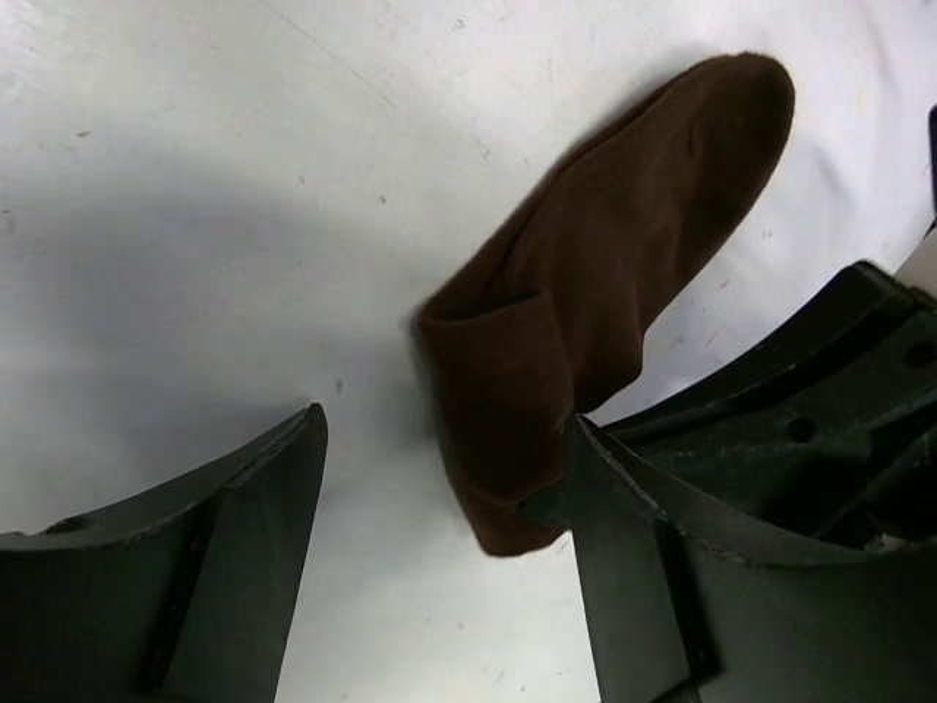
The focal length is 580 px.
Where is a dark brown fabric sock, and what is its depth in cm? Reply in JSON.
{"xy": [532, 336], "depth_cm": 17.0}
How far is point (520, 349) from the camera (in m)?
0.168
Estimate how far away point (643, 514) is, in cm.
8.3
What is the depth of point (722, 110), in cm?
20.5
